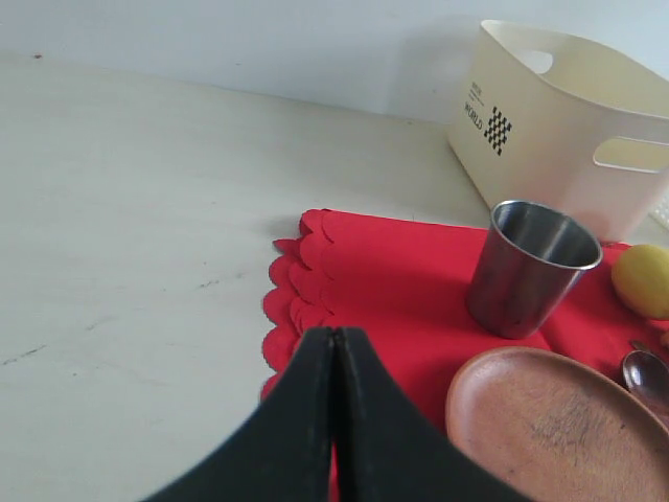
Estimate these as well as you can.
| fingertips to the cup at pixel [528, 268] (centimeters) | 24.4 |
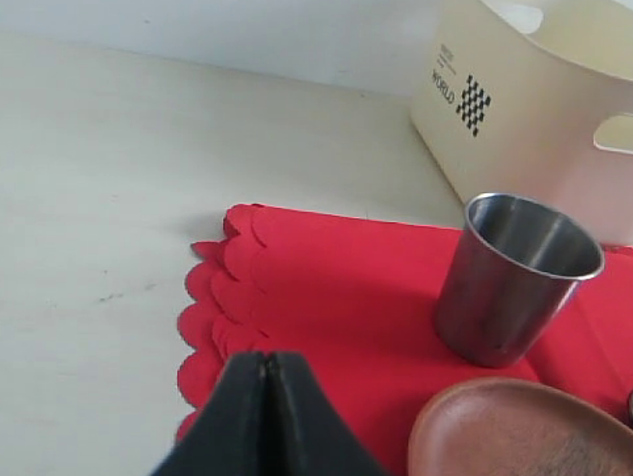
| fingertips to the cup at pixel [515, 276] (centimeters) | 24.4 |
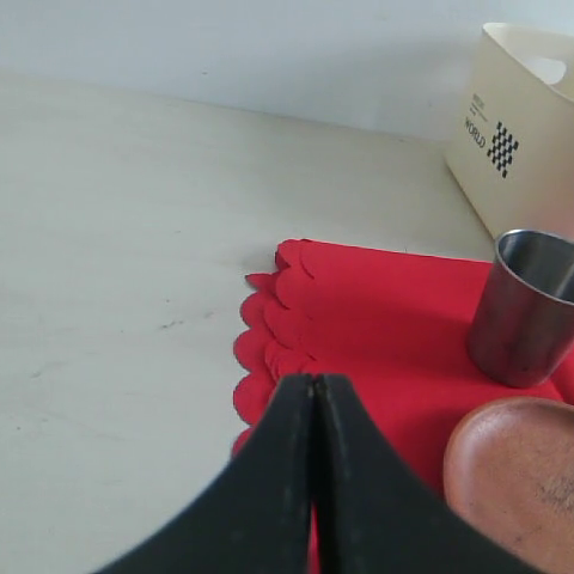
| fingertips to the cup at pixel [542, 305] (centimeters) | 24.4 |
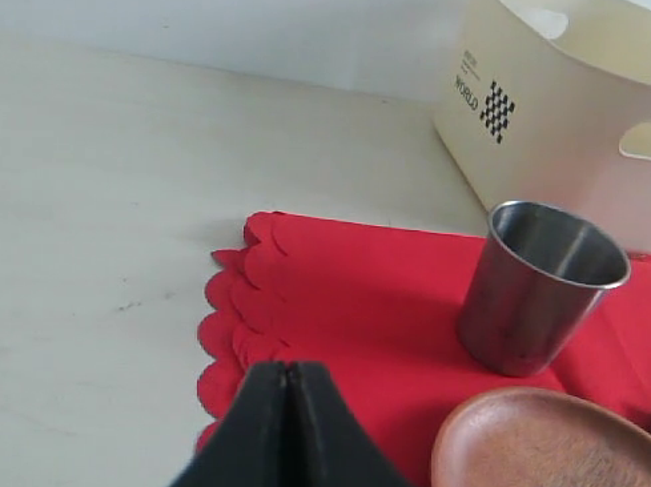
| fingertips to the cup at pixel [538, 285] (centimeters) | 24.5 |
